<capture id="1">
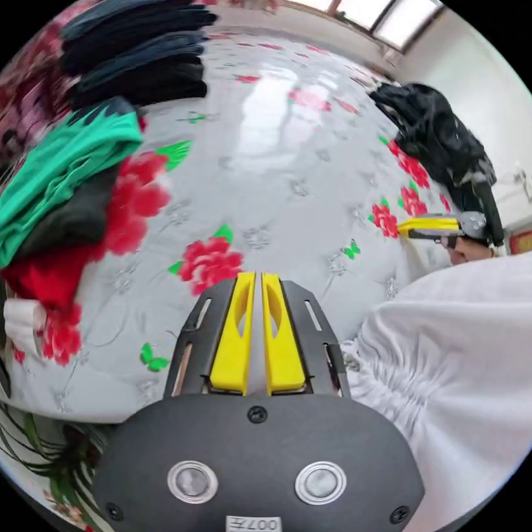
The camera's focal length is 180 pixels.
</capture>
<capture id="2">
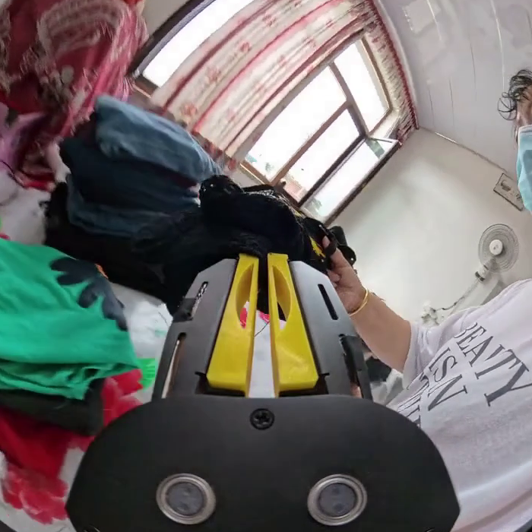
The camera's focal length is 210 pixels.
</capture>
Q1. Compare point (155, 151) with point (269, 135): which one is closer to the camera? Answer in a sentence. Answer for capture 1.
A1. Between point (155, 151) and point (269, 135), the one more in the foreground is point (155, 151).

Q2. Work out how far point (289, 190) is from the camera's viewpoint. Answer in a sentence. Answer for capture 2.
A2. The scene depth at point (289, 190) is 235.9 centimeters.

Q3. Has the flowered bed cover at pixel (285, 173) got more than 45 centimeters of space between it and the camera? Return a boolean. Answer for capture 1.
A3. False

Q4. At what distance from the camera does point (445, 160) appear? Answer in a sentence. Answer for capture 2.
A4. The image puts point (445, 160) at a depth of 180.2 centimeters.

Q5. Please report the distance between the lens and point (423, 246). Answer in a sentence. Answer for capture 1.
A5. Along the camera's viewing axis, point (423, 246) is 27.5 centimeters out.

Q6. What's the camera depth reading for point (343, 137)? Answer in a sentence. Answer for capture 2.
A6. The z-distance from the camera to point (343, 137) is 215.2 centimeters.

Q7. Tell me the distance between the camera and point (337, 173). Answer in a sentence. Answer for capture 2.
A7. Along the camera's viewing axis, point (337, 173) is 242.3 centimeters out.

